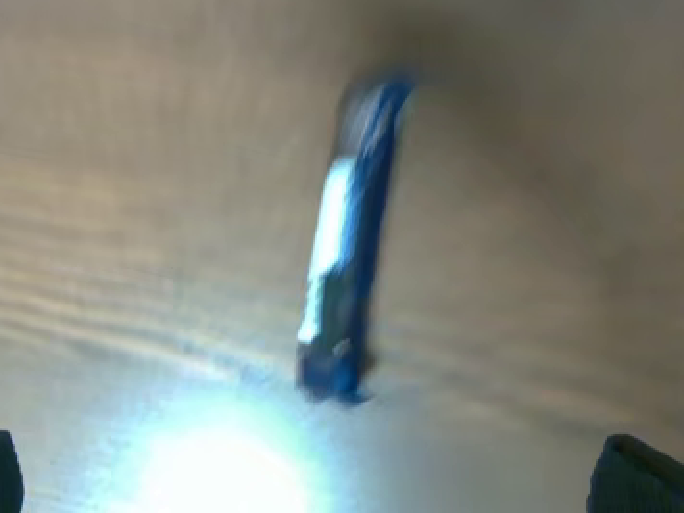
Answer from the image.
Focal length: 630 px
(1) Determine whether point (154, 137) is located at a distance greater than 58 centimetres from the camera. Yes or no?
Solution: no
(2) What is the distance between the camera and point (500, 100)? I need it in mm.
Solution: 282 millimetres
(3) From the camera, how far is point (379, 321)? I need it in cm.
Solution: 28.1 centimetres
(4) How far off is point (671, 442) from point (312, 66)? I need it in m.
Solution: 0.229 metres
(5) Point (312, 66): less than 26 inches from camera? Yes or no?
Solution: yes
